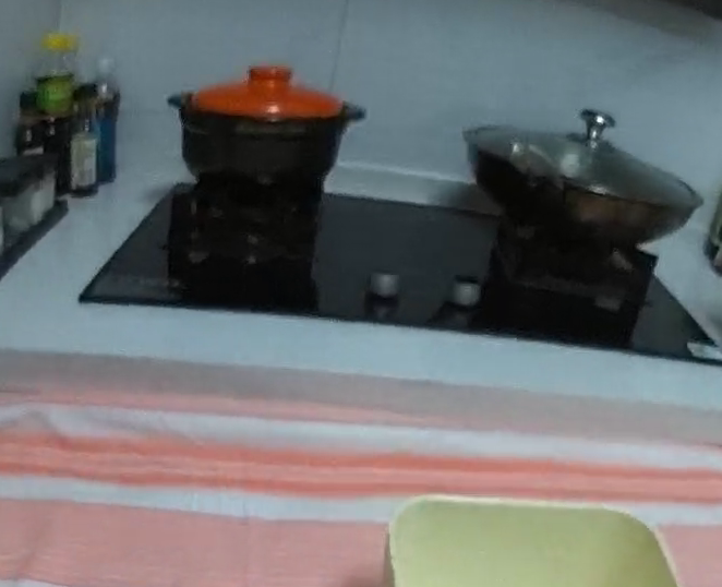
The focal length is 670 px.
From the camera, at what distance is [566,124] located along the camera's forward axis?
109.2 centimetres

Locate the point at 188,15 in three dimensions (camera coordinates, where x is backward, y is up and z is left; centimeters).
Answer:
(-101.5, 45.8, 29.5)

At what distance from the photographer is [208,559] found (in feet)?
1.490

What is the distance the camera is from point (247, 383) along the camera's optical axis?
1.977 feet

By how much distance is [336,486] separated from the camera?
0.541 meters

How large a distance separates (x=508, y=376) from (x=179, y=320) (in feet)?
1.083

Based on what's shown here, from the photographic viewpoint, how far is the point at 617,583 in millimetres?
358

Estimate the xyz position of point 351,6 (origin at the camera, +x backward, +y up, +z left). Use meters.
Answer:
(-1.017, 0.463, 0.034)

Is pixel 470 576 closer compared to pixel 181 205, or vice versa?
pixel 470 576

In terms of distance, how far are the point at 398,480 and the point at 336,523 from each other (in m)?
0.074

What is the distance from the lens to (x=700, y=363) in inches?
28.10

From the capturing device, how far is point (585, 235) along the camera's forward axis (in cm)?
77.5

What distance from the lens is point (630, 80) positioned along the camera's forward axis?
3.453 feet

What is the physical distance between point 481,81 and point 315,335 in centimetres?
61.2

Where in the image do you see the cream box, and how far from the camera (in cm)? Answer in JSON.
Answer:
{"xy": [536, 566], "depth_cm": 37.2}

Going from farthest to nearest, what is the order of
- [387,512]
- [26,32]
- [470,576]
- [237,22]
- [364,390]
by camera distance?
[237,22]
[26,32]
[364,390]
[387,512]
[470,576]

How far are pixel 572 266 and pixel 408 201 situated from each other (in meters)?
0.353

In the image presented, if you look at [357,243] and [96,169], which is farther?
[96,169]
